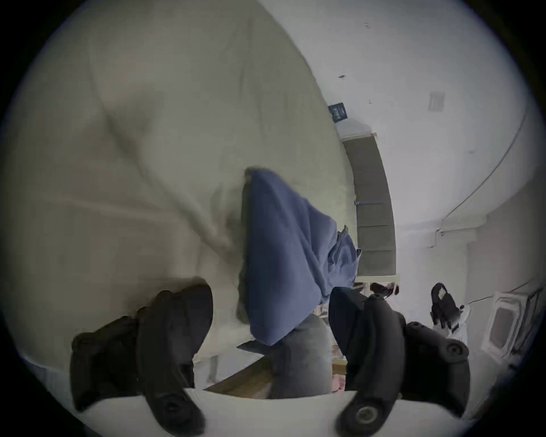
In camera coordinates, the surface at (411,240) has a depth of 383.6 cm.
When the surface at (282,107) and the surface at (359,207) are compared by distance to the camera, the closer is the surface at (282,107).
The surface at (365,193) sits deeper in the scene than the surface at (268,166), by 84.8 cm.
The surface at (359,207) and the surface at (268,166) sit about 103.8 cm from each other.
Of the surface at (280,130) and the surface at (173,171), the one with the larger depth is the surface at (280,130).
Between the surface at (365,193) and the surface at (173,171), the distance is 119.4 cm.
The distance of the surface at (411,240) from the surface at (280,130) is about 571.4 cm.
